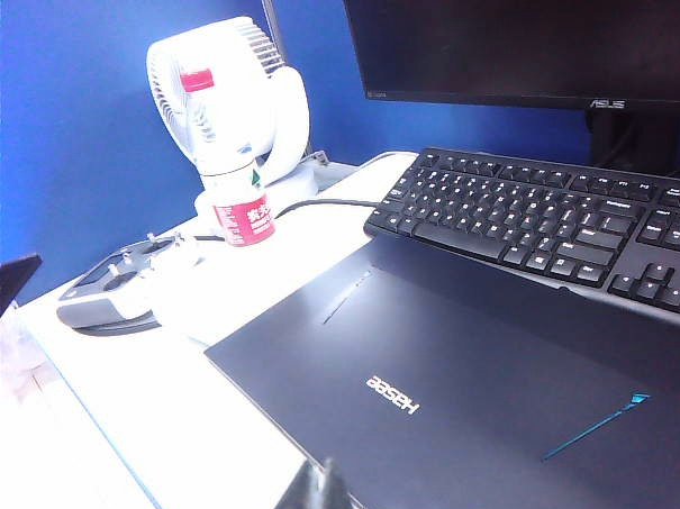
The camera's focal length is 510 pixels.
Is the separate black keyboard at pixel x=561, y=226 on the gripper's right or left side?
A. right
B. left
A. right
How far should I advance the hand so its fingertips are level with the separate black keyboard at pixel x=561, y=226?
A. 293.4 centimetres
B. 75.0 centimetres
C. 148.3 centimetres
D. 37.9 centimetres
D. 37.9 centimetres
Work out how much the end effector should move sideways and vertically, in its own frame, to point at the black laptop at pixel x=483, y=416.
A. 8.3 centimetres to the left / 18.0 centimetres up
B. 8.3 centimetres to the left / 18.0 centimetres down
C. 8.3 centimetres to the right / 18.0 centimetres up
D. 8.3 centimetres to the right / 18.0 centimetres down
D. 8.3 centimetres to the right / 18.0 centimetres down
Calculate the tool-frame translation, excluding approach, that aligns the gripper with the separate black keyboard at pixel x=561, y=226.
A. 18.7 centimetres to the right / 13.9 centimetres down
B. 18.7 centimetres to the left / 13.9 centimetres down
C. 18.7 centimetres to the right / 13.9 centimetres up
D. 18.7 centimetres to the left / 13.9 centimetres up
A. 18.7 centimetres to the right / 13.9 centimetres down
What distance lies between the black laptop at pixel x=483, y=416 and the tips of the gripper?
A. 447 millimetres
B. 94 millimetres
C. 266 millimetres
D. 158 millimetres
C. 266 millimetres
